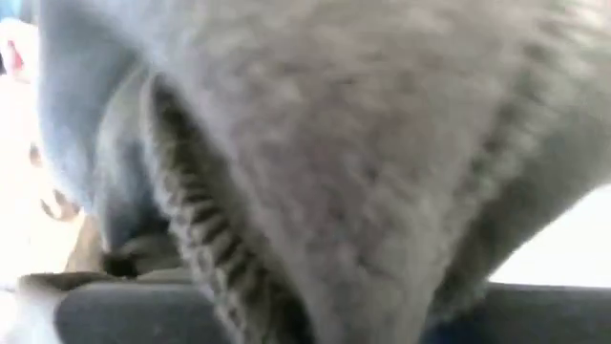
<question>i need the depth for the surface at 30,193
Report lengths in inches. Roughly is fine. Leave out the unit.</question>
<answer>10</answer>
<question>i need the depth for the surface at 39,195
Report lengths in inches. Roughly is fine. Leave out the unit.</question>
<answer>10</answer>
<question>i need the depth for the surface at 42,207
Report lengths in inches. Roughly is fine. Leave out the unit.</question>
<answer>10</answer>
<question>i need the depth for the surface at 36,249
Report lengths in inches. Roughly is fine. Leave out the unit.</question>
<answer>10</answer>
